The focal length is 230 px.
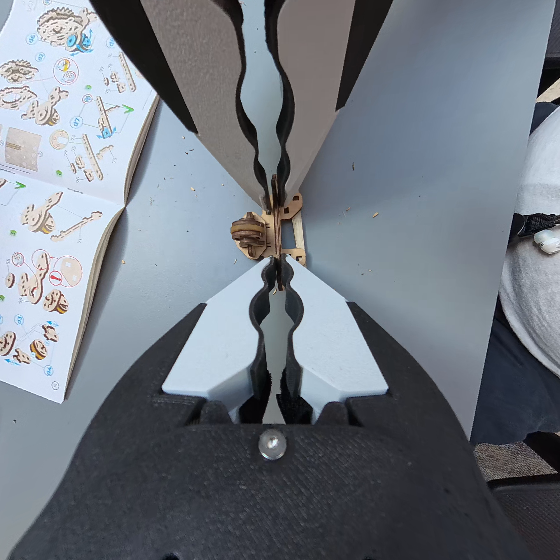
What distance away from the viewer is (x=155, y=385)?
0.066 metres

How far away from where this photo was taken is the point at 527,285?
227mm

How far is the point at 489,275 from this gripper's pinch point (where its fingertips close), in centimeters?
13.9

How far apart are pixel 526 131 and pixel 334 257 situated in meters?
0.152

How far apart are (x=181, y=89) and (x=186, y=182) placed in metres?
0.093

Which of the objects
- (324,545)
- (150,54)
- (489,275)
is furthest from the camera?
(489,275)

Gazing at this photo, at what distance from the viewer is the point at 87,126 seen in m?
0.173

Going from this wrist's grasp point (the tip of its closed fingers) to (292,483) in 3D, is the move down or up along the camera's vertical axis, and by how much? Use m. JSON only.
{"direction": "down", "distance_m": 0.053}

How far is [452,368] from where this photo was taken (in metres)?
0.155

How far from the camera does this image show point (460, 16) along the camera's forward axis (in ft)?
0.532

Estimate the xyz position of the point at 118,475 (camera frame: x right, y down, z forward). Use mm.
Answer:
(-31, 38, 46)

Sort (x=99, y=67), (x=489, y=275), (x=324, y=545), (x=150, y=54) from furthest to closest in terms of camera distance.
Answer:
(x=99, y=67) → (x=489, y=275) → (x=150, y=54) → (x=324, y=545)

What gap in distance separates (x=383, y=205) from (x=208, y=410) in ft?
0.526

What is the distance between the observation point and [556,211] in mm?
201

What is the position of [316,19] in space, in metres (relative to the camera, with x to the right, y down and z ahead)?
(0.012, -0.083, 0.075)

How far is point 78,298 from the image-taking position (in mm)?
166

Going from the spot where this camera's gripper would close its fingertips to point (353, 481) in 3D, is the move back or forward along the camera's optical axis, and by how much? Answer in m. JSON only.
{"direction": "back", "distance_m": 0.108}

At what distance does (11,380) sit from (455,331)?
319 millimetres

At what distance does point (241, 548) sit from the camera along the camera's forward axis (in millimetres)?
38

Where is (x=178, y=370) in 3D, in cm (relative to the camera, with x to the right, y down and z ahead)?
(-3.0, 2.7, 7.0)

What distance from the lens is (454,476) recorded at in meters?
0.048

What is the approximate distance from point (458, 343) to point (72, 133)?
0.310 m

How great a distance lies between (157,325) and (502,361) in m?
0.349

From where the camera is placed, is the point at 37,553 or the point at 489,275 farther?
the point at 489,275

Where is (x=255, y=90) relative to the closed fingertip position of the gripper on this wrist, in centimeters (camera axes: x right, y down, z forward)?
(-1.7, -12.4, 1.8)

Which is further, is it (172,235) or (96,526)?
(172,235)

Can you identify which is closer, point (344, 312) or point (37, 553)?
point (37, 553)
